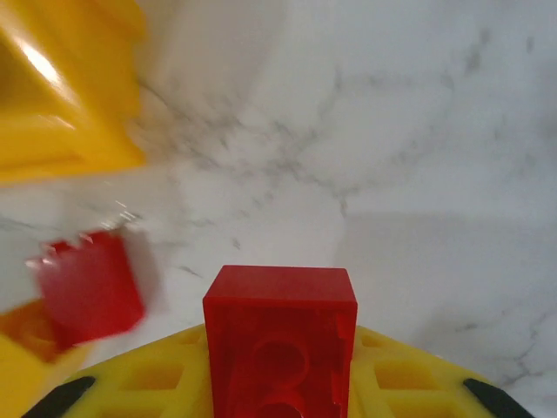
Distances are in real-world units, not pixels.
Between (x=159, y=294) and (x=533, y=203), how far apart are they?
0.153 metres

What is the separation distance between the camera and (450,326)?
13.5cm

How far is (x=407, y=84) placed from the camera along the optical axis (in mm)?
128

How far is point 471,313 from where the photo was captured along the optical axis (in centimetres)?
13.3

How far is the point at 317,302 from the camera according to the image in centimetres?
7.0

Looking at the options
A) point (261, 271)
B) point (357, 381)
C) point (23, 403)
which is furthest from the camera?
point (23, 403)

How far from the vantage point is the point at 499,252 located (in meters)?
0.130

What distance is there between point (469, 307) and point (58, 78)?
0.510 ft

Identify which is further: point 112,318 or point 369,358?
point 112,318

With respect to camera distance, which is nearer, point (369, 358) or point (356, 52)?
point (369, 358)

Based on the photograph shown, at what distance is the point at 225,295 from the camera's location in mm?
72

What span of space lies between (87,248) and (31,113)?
0.054m

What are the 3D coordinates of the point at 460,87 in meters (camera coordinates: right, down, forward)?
(0.068, -0.046, 0.126)

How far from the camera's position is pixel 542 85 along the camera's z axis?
123mm

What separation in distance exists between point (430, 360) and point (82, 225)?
143mm

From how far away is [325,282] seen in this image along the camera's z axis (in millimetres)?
78

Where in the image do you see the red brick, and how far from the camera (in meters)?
(280, 339), 0.072 meters

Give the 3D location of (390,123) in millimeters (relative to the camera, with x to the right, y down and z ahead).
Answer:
(43, -34, 130)
